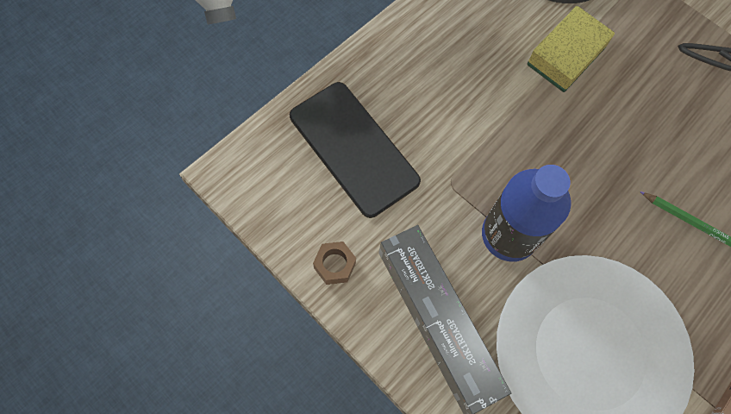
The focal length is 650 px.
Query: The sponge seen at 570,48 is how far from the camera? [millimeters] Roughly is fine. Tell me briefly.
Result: About 744 mm from the camera.
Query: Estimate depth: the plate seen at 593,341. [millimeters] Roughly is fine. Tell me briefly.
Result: Its depth is about 657 mm.
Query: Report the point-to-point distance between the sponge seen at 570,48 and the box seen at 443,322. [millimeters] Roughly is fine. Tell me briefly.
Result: About 352 mm.
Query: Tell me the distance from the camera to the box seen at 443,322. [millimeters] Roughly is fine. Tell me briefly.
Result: 625 mm or so.
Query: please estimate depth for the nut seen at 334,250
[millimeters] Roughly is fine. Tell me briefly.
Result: It's about 673 mm away.
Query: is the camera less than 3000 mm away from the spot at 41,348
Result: Yes
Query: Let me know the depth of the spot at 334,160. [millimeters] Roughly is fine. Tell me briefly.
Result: Somewhere near 714 mm.
